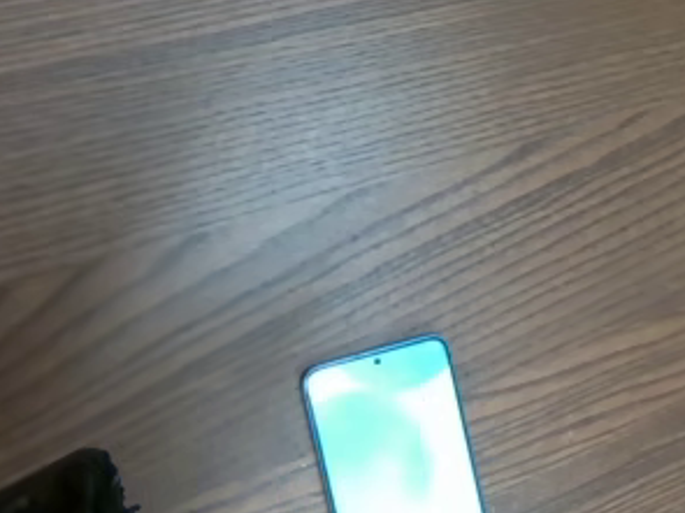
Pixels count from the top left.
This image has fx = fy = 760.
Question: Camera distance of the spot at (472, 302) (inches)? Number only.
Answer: 15.8

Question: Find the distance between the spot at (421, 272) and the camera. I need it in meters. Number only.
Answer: 0.396

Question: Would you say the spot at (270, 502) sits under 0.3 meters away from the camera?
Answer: No

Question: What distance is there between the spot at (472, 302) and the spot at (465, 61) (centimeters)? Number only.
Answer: 13.1

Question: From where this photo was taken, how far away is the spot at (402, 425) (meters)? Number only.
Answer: 0.386

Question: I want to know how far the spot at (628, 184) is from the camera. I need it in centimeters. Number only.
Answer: 41.8

